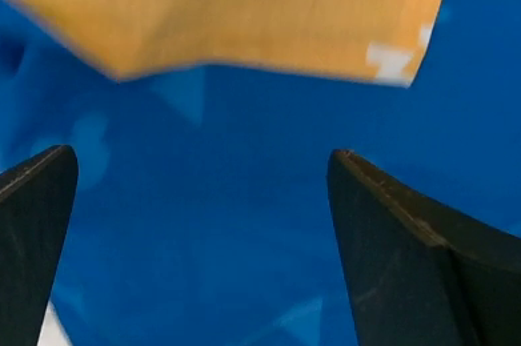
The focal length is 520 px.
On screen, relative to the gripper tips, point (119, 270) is lower.
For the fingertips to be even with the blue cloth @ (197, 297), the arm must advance 1.6 centimetres.
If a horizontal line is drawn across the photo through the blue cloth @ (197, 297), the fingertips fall above it.
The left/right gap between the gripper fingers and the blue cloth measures 0.7 centimetres to the left.
